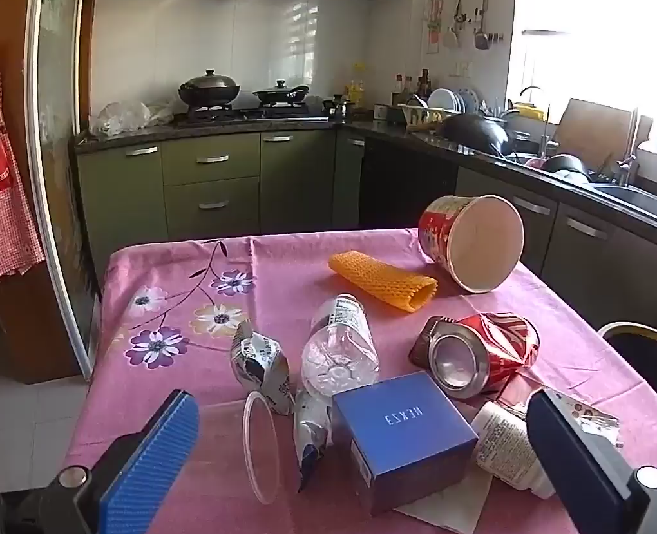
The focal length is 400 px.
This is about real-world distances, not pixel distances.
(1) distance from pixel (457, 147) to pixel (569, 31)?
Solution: approx. 84.3 centimetres
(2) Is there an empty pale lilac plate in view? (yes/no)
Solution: no
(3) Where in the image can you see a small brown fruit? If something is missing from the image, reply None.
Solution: None
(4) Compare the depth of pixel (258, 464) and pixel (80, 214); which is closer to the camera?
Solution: pixel (258, 464)
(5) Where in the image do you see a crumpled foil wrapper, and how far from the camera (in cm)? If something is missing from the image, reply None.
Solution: (256, 359), 29.1 centimetres
